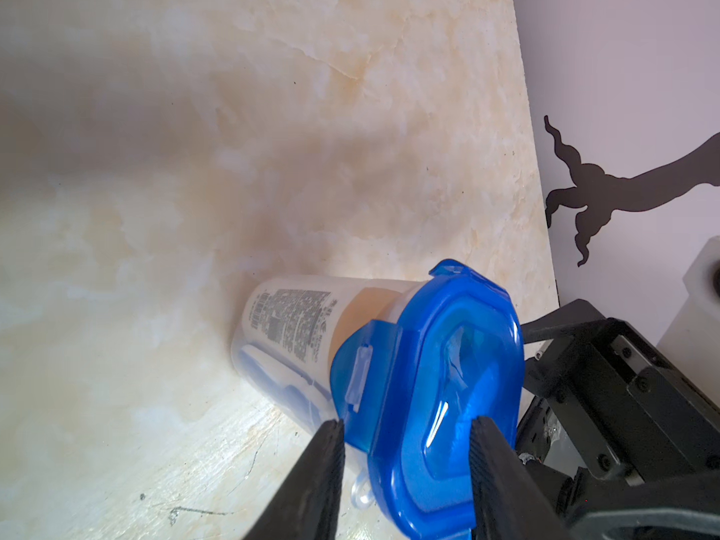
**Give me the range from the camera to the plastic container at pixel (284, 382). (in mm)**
I'd estimate 159 mm.

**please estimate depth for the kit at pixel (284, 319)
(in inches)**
6.6 in, roughly.

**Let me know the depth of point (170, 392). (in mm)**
199 mm, roughly.

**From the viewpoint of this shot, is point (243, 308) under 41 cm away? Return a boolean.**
True

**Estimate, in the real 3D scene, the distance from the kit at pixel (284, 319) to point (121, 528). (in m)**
Just about 0.128 m.

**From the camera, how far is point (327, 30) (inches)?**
About 9.7 in from the camera.

